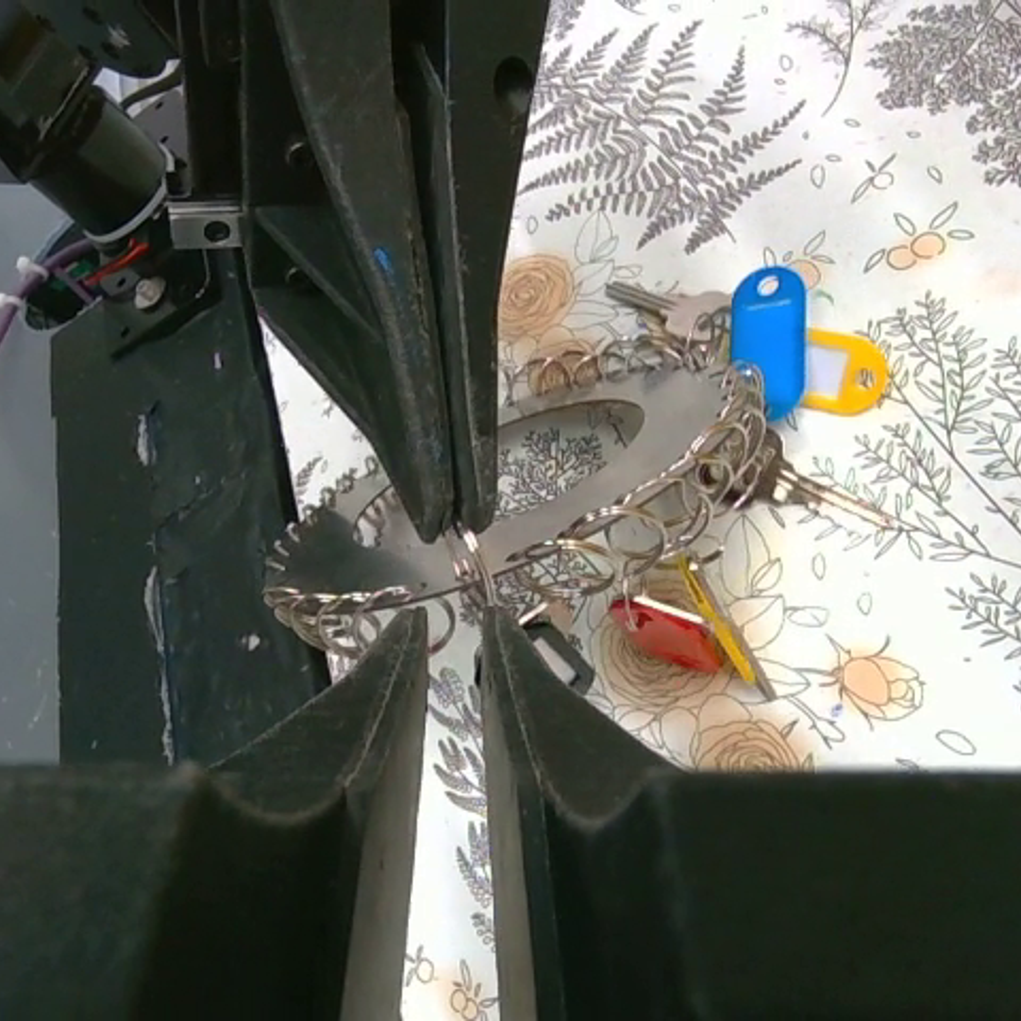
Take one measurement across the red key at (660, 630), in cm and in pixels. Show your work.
Real span ≈ 3.3 cm
Opposite edges: (610, 614), (721, 651)
Apparent span = √((721 − 610)² + (651 − 614)²) = 117 px
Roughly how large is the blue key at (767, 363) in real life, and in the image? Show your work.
Real span ≈ 4.2 cm
Opposite edges: (767, 269), (767, 415)
Apparent span = 415 − 269 = 146 px
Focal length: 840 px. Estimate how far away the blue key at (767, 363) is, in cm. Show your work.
Distance from the camera = focal length × real span / apparent span = 840 × 4.2 / 146 = 24.2 cm
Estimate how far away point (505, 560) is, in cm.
15.8
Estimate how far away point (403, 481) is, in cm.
16.0
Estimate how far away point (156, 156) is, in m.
0.441
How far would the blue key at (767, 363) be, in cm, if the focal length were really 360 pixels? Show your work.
Distance from the camera = focal length × real span / apparent span = 360 × 4.2 / 146 = 10.4 cm
